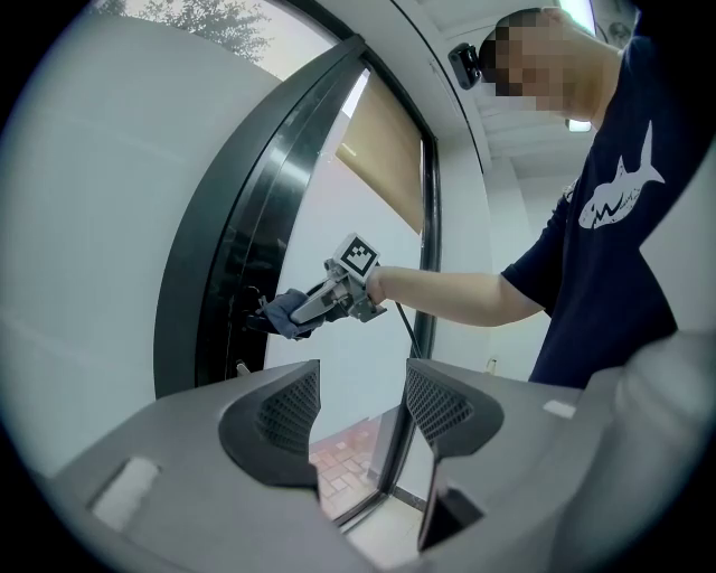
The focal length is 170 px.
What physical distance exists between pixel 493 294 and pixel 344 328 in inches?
14.40

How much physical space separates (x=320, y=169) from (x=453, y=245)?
81.7 cm

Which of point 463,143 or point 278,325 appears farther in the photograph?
point 463,143

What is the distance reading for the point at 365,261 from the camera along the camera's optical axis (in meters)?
0.286

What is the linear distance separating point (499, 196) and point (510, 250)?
547 mm

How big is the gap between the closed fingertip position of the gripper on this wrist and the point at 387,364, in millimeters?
592

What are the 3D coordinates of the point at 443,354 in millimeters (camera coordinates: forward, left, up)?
(798, -437, -367)

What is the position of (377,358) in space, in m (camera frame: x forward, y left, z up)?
(0.582, -0.063, -0.270)

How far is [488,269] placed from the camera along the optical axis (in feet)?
2.468

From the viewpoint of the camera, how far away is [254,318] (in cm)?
25.0

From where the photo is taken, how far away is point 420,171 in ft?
2.825

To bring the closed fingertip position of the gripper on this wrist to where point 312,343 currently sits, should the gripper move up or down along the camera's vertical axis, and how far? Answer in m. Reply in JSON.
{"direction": "down", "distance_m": 0.089}

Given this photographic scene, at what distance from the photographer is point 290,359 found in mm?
346

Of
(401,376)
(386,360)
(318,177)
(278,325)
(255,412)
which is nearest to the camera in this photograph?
(255,412)

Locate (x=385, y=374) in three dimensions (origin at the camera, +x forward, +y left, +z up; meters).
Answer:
(0.620, -0.100, -0.357)

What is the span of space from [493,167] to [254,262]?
84.86 inches

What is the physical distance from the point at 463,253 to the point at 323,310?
2.882ft

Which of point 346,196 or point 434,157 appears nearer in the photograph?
point 346,196

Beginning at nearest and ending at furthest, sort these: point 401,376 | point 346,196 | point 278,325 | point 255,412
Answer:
point 255,412, point 278,325, point 346,196, point 401,376

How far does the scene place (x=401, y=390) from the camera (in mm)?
727

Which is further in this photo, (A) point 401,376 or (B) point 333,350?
(A) point 401,376

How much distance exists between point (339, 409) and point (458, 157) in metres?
1.619

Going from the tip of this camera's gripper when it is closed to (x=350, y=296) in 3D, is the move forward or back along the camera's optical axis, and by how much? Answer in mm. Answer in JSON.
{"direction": "forward", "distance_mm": 185}

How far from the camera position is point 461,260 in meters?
0.848

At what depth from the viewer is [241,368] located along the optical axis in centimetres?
23.0

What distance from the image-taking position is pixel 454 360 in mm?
754

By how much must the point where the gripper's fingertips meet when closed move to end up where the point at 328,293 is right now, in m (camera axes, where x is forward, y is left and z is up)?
(0.172, 0.062, 0.038)
